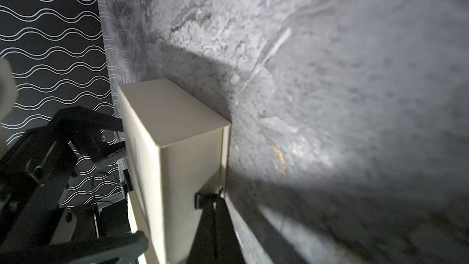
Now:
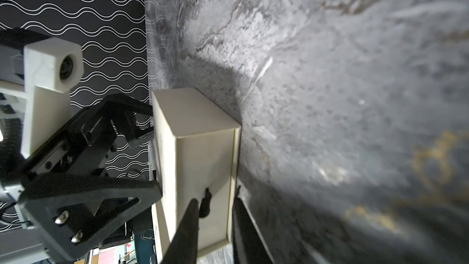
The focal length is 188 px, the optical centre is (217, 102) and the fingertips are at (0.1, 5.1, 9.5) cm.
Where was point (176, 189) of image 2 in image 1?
[162, 204]
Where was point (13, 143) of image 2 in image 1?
out of view
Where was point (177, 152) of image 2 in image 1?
[162, 163]
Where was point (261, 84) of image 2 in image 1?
[272, 65]
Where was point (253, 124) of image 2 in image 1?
[260, 115]
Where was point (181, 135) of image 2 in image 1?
[166, 144]
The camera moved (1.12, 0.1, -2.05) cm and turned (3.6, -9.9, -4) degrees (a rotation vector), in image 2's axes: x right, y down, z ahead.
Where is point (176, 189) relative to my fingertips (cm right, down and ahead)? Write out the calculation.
Match in image 1: (162, 204)
Lens distortion: small
Corrected for the turn = (162, 204) rotated by (-3.6, 9.9, 4) degrees = (187, 213)
Shift in y = 213 - 189 = 24 px
Pixels from centre = 213 - 102 = 111 px
Depth = (focal length * move down - pixels from centre * move ahead) / shift = (188 * 0.1 - 111 * (-2.05)) / 24 = (18.8 - (-227.55)) / 24 = 246.35 / 24 = 10.3 cm
Right of the camera: about -2.2 cm
Down from the camera: about 4.5 cm
From the fingertips = (right, down, depth) - fingertips = (-2.2, 4.5, 10.3) - (0.1, 5.1, 9.5) = (-2.3, -0.6, 0.8) cm
If I closed now, would that point be between the fingertips? maybe
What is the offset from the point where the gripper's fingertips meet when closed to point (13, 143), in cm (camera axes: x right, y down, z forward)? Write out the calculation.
Match in image 1: out of view, so can't triangulate
Depth by eye: about 16.4 cm
Right of the camera: about -17.9 cm
Down from the camera: about 3.4 cm
From the fingertips = (right, down, depth) - fingertips = (-17.9, 3.4, 16.4) - (0.1, 5.1, 9.5) = (-18.0, -1.7, 6.9) cm
If I closed now, would that point be between the fingertips? no
